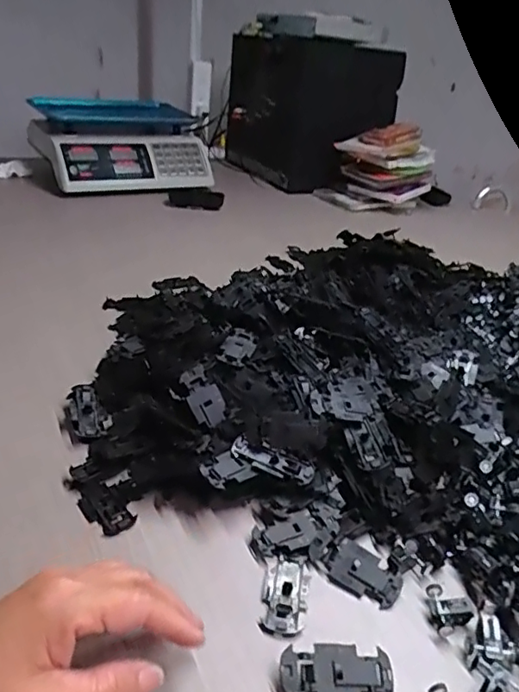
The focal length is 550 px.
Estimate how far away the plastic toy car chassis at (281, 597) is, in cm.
36.4
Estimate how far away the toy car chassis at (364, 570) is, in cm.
38.0
